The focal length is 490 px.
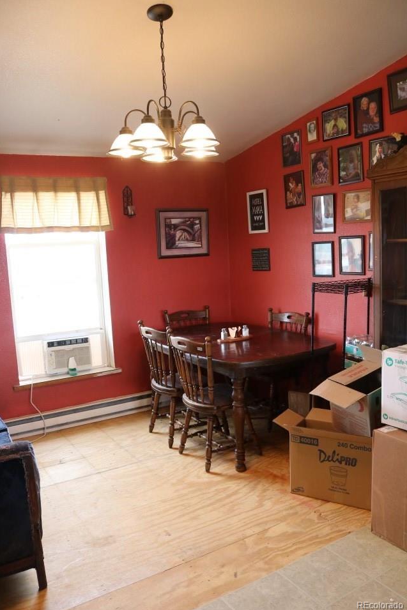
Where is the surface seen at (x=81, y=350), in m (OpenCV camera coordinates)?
(-1.05, 0.39, 4.19)

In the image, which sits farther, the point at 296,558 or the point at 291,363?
the point at 291,363

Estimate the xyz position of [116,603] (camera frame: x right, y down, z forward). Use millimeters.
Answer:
(-360, 1237, 2028)

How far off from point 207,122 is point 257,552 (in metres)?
3.00

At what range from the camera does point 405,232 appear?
2821 mm

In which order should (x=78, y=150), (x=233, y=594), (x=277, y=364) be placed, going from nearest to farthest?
(x=233, y=594) < (x=277, y=364) < (x=78, y=150)

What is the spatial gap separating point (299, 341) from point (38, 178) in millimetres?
2374

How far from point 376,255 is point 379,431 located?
108cm

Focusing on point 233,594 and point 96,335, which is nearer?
point 233,594

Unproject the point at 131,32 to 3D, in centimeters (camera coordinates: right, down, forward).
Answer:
(-38, -144, 258)

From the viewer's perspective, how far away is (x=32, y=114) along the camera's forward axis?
3324mm

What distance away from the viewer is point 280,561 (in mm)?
2234

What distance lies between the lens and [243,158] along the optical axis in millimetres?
4454

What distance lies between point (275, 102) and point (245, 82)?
1.25 ft

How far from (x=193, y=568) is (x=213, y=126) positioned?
311 cm

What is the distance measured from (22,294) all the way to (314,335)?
7.74 ft

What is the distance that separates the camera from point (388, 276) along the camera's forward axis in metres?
2.91

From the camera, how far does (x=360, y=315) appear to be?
11.4 ft

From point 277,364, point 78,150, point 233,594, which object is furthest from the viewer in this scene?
point 78,150

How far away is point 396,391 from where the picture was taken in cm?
235

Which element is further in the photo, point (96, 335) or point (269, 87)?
point (96, 335)

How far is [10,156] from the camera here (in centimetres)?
375

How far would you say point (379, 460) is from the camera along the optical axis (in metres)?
2.37
